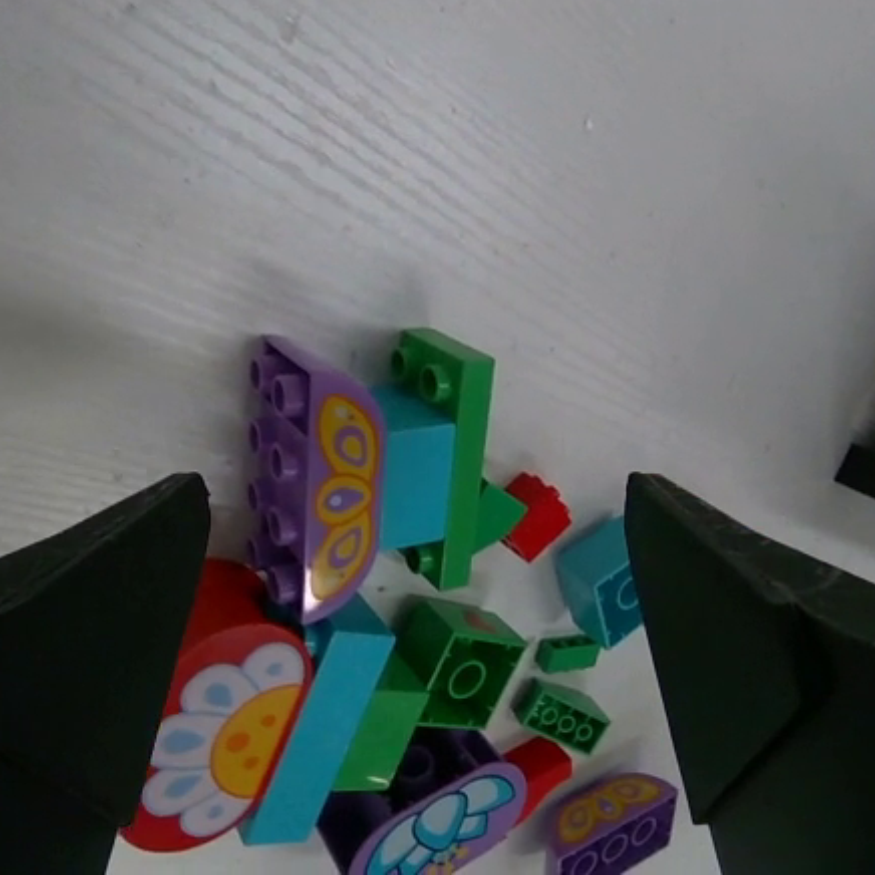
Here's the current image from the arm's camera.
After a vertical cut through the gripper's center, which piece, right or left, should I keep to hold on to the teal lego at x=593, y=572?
right

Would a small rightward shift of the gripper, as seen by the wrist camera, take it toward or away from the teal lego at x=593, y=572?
toward

